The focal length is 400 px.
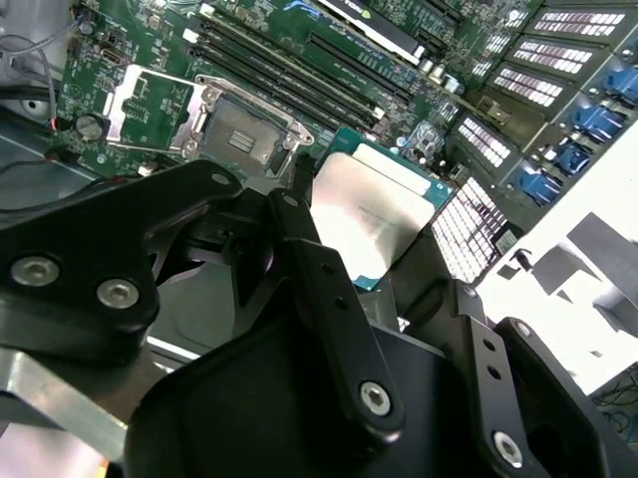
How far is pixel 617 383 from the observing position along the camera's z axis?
169.1 cm

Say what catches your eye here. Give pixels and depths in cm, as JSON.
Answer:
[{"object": "cpu", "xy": [368, 211], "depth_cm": 14.5}]

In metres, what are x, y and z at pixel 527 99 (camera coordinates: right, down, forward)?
(0.127, -0.084, 0.237)

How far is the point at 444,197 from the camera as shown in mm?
148

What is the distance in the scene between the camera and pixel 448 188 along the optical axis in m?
0.147

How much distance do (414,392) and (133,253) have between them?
61mm

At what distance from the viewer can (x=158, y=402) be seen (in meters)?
0.057

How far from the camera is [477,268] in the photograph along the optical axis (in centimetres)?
23.5

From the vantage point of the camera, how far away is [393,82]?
299 mm

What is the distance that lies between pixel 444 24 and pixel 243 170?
0.189 m

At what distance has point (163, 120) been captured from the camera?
31.7cm

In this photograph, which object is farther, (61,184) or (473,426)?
(61,184)

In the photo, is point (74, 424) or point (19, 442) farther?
point (19, 442)

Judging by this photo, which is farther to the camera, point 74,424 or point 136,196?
point 136,196

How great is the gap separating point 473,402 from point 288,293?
0.142 feet

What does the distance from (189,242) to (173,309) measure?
0.595ft

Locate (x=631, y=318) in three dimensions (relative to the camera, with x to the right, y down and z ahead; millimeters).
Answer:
(328, 85, 408)

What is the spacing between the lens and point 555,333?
454mm
